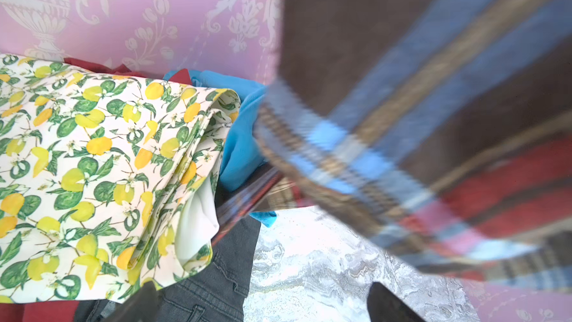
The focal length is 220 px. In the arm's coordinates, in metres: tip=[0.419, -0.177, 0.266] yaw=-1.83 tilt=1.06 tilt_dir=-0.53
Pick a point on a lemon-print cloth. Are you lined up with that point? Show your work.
Lemon-print cloth: pixel (87, 154)
Spot straight below the gripper: (183, 305)
Gap right in the image ≈ -0.126 m
Gap up in the image ≈ 0.125 m
Image right, in the arm's axes = (cos(yaw), sin(yaw)) = (cos(-1.83), sin(-1.83)) = (-0.256, -0.967)
Image up, in the arm's axes = (-sin(yaw), cos(yaw)) = (0.967, -0.256)
Move = gap right × image right + gap up × image up = -0.126 × (-0.256, -0.967) + 0.125 × (0.967, -0.256) = (0.153, 0.090) m
New position = tip + move = (0.419, -0.177) + (0.153, 0.090) = (0.572, -0.087) m
Length of the move = √(0.153² + 0.090²) = 0.178 m
Lined up (within 0.02 m)? 0.178 ≥ 0.02, so no
